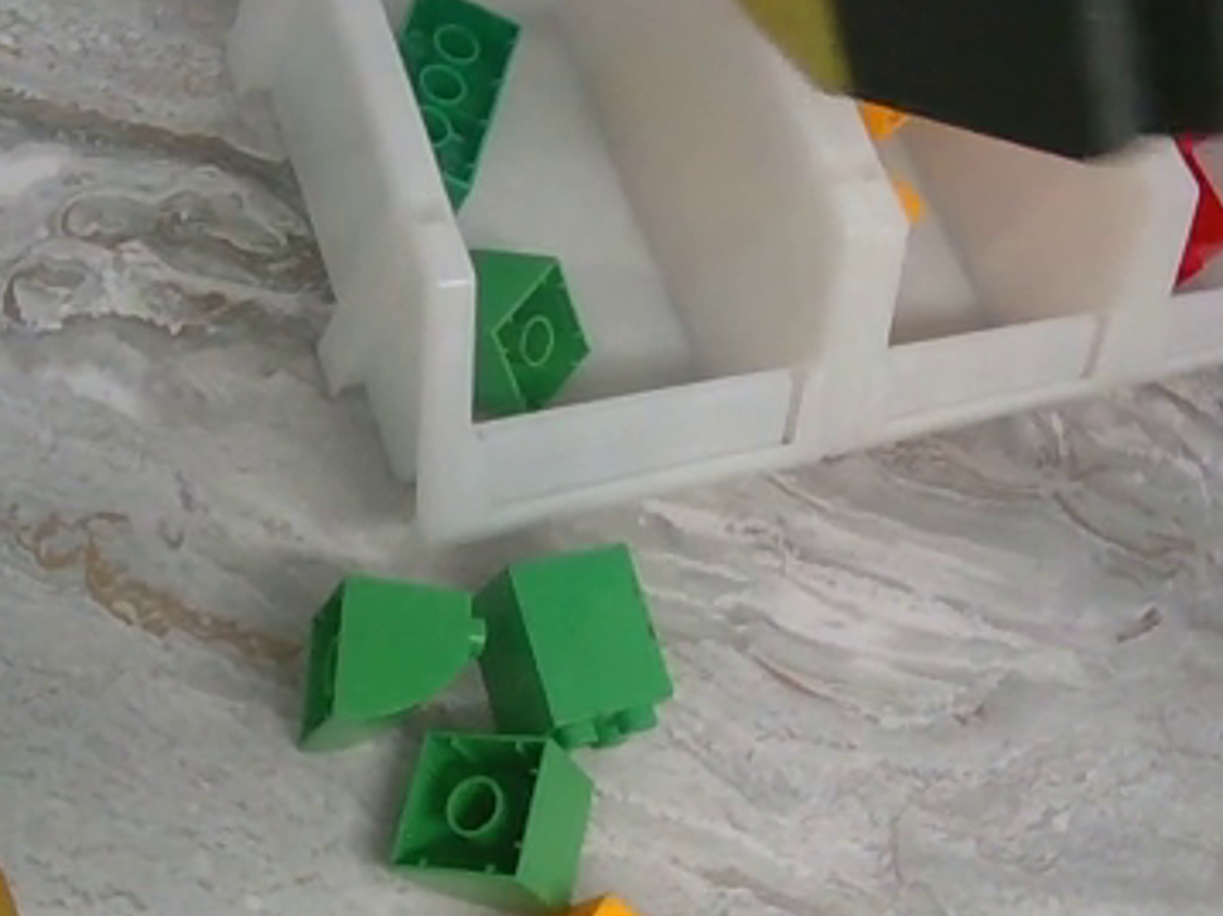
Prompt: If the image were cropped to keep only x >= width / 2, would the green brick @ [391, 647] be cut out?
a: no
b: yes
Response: b

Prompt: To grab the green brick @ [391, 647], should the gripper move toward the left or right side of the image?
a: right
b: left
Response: b

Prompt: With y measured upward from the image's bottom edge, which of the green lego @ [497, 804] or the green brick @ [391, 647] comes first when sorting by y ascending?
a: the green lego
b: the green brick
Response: a

